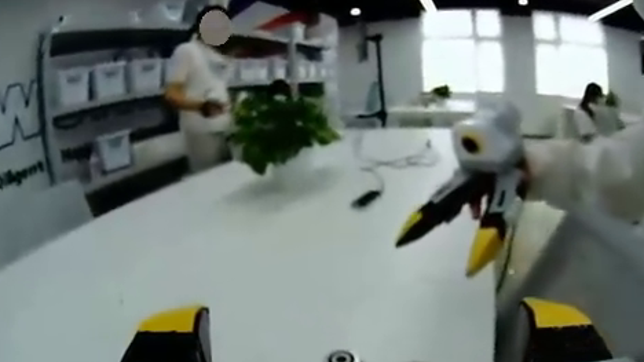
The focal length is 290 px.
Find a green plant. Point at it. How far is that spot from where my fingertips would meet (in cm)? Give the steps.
Where the fingertips would meet: pixel (368, 308), depth ≈ 11.6 cm
Green plant: pixel (278, 124), depth ≈ 82.0 cm
Forward = object depth − fingertip depth = 82.0 − 11.6 = 70.4 cm
Right of the fingertips ≈ -24.1 cm
Down from the fingertips ≈ -19.7 cm
Straight-line distance = √(forward² + right² + down²) = √(70.4² + (-24.1)² + (-19.7)²) = 77.0 cm
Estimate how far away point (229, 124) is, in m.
1.528
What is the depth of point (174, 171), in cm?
240.8
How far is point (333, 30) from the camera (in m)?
4.429
